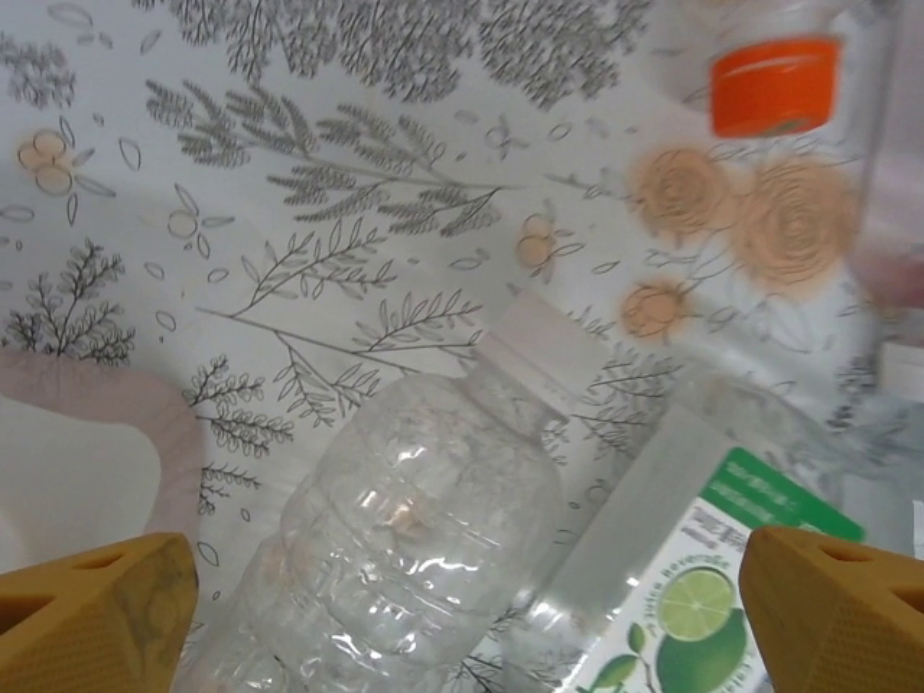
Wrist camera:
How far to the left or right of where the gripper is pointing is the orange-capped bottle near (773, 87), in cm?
right: 7.6 cm
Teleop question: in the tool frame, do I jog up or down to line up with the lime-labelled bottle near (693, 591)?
down
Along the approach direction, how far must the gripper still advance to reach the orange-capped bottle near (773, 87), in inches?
3.4 in
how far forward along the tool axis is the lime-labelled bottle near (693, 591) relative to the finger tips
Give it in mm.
45 mm
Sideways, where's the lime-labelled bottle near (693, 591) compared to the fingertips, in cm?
right: 6.5 cm
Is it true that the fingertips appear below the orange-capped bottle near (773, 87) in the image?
yes
